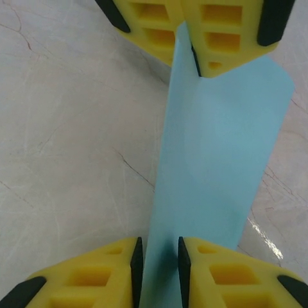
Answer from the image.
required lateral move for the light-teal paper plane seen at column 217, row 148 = Right.
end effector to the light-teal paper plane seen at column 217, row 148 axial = 4.8 centimeters.
